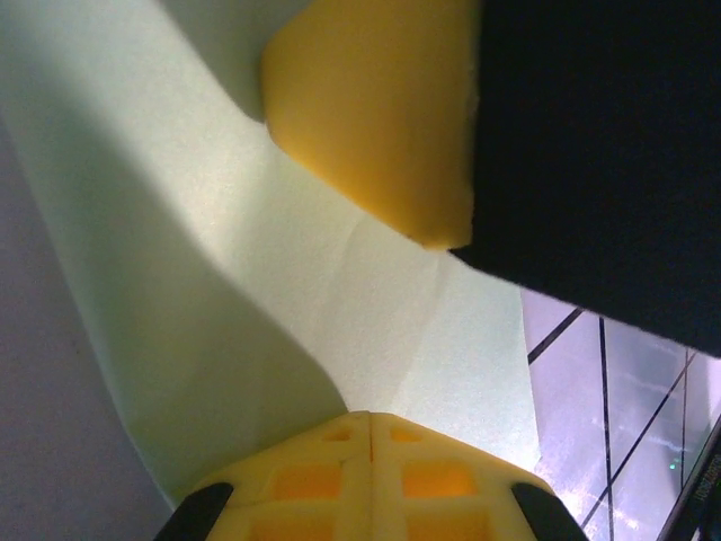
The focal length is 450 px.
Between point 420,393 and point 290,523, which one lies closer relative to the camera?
point 290,523

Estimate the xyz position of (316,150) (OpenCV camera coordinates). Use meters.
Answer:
(-0.006, -0.017, 0.063)

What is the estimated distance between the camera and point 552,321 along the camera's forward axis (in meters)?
0.142

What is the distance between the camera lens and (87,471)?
0.204 feet

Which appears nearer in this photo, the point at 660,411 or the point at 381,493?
the point at 381,493

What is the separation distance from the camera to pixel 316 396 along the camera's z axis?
86 mm

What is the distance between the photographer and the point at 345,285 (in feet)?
0.283

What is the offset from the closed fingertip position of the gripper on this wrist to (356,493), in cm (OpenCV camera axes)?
(-0.2, -0.3, -3.2)

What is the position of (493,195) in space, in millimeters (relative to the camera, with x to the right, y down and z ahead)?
(14, -8, 46)

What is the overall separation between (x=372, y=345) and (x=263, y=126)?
4.8 centimetres

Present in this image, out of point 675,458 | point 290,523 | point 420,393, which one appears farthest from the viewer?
point 675,458

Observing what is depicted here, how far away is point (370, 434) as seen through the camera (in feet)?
0.262

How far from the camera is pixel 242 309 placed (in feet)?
0.241

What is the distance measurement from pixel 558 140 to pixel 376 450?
55 millimetres

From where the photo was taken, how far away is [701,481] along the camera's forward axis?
308mm

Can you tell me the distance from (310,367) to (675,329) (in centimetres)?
5.8

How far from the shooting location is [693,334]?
4.5 cm

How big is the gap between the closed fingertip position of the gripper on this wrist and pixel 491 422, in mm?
51

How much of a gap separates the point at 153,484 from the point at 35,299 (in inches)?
1.31

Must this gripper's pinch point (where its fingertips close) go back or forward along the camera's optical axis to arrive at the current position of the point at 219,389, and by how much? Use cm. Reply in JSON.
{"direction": "back", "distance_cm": 2.1}

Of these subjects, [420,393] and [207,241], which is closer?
[207,241]

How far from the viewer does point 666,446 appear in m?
0.250

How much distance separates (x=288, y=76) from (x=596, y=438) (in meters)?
0.186

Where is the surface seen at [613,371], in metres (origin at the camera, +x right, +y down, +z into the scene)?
(0.105, 0.040, 0.181)

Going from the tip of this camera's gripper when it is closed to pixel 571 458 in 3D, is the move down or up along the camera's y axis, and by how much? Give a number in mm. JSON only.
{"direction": "down", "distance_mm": 36}

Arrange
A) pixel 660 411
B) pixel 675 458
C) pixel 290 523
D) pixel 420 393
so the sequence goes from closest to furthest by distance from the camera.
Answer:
pixel 290 523 < pixel 420 393 < pixel 660 411 < pixel 675 458

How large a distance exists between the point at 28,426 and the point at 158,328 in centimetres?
1.9
